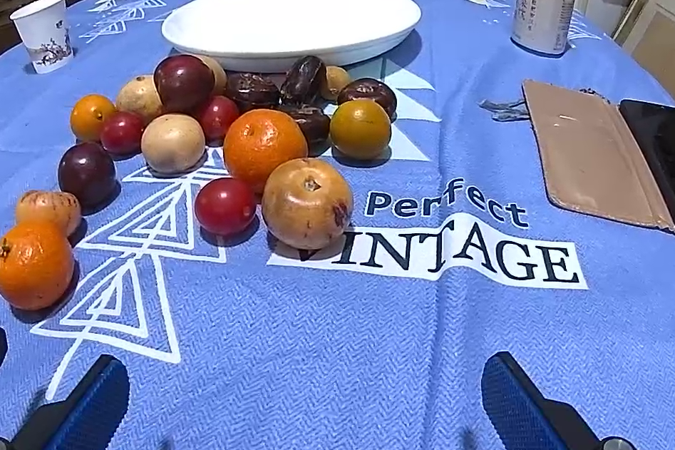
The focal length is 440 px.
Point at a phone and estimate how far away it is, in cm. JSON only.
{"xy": [666, 151], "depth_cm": 25.4}
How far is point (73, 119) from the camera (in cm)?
29.1
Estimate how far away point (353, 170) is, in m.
0.264
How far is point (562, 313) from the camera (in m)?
0.178
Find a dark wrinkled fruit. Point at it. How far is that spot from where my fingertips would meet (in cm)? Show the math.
Where the fingertips would meet: pixel (310, 355), depth ≈ 12.9 cm
Dark wrinkled fruit: pixel (250, 90), depth ≈ 29.5 cm
Ahead = object depth - fingertip depth = 29.5 - 12.9 = 16.6 cm
Right of the fingertips ≈ -4.0 cm
Down from the fingertips ≈ -13.7 cm
Total distance = √(ahead² + right² + down²) = √(16.6² + (-4.0)² + (-13.7)²) = 21.9 cm
